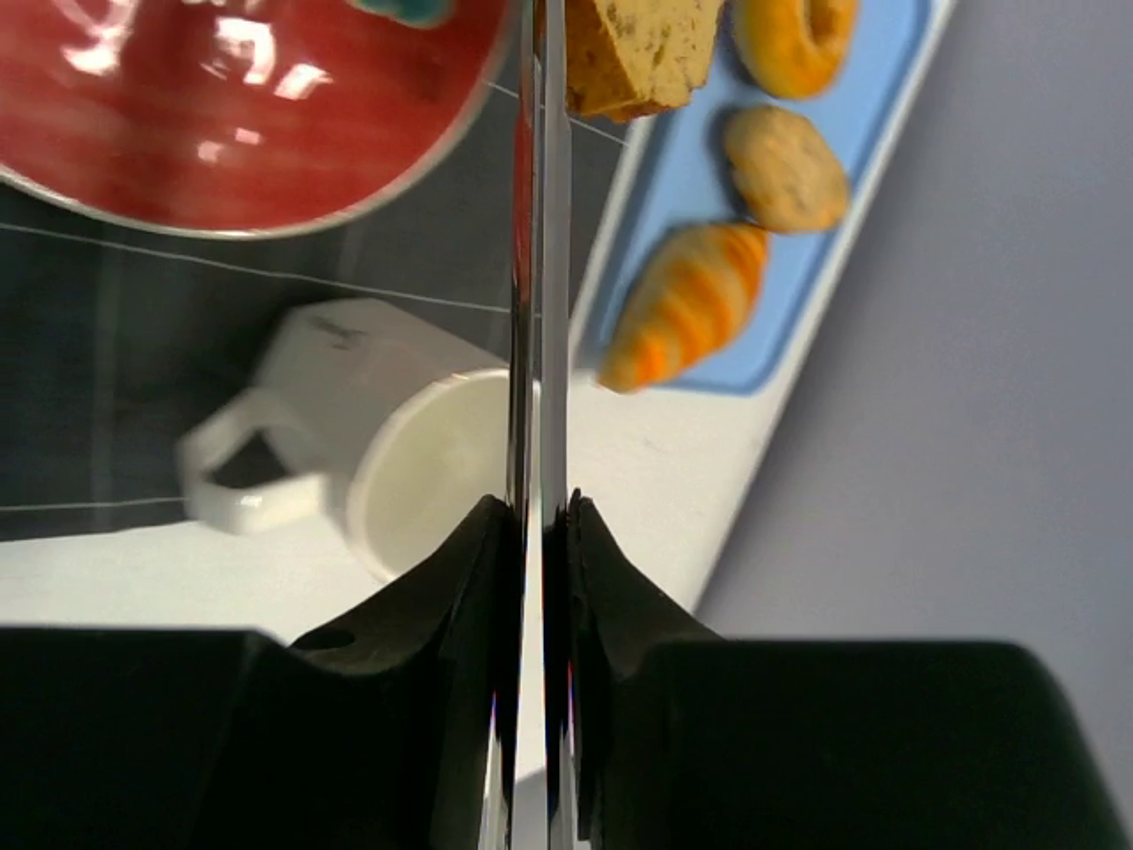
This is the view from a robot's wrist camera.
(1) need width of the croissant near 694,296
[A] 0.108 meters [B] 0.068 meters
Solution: B
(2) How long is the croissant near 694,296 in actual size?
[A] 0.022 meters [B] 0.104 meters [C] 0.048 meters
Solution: B
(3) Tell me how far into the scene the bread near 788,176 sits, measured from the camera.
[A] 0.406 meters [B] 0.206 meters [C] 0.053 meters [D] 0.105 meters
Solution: A
